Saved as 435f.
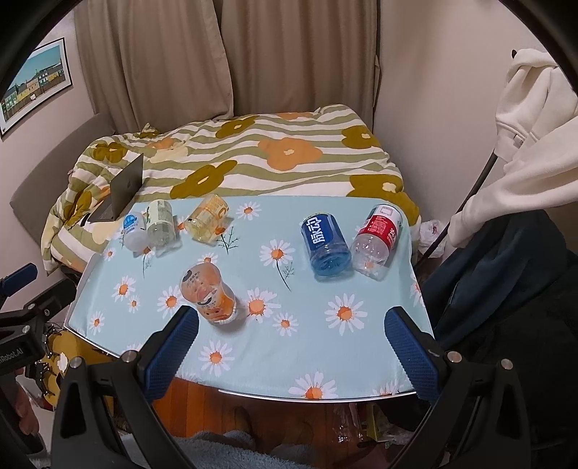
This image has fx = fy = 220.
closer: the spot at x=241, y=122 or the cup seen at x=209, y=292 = cup seen at x=209, y=292
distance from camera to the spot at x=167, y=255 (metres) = 0.404
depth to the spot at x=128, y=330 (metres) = 0.302
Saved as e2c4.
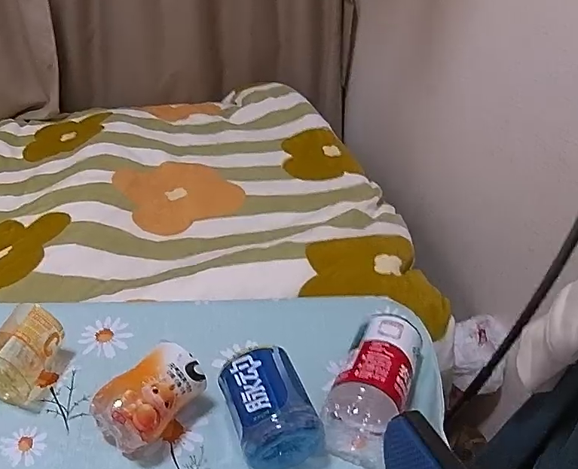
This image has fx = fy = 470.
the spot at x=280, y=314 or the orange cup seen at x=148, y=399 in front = orange cup seen at x=148, y=399
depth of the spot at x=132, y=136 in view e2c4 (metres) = 1.178
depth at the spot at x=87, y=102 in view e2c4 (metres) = 1.478
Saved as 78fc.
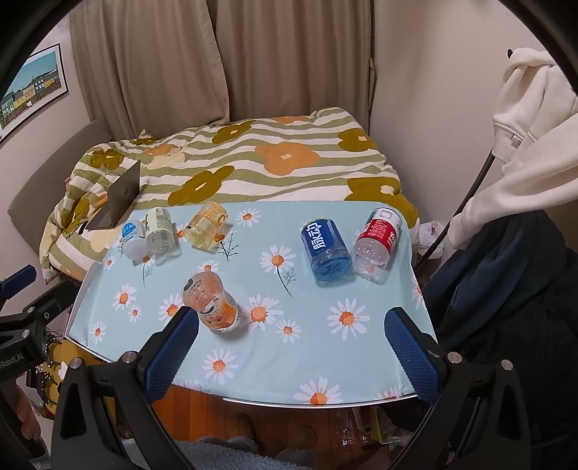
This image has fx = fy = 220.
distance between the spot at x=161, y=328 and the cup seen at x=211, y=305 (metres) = 0.149
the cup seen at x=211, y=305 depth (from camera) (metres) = 0.260
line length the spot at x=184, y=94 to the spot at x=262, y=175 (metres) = 1.047
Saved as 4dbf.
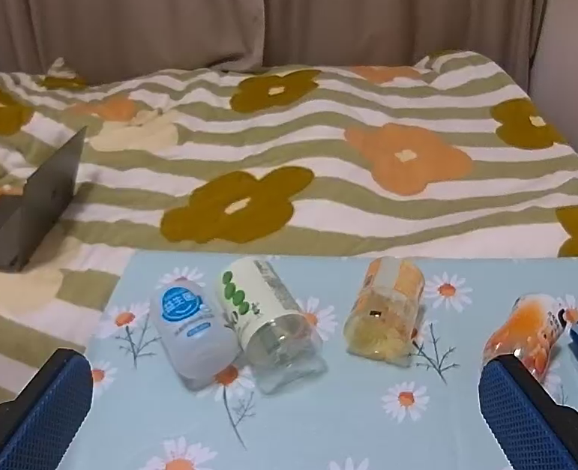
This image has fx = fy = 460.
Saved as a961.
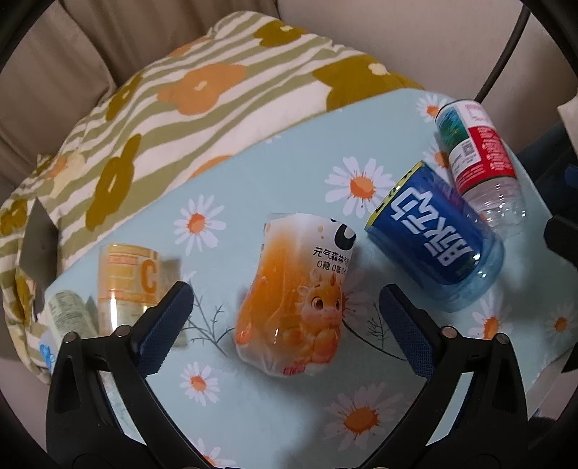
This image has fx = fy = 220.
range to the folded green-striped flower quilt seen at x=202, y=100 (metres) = 0.547
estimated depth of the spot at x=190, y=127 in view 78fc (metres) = 1.365
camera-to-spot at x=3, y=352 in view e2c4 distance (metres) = 0.330
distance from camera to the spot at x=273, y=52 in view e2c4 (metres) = 1.616
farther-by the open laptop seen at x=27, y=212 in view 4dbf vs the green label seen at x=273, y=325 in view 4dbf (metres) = 0.366
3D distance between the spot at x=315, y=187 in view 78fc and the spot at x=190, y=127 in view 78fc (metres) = 1.286
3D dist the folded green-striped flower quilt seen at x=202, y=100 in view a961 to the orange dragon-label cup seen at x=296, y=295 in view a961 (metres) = 0.640
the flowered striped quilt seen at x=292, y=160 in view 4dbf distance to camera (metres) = 0.979
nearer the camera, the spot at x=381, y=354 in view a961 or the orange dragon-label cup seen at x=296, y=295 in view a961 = orange dragon-label cup seen at x=296, y=295 in view a961
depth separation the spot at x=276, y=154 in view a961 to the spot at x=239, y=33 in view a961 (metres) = 0.493
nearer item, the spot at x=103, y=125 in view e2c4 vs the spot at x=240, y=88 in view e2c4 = spot at x=103, y=125 in view e2c4
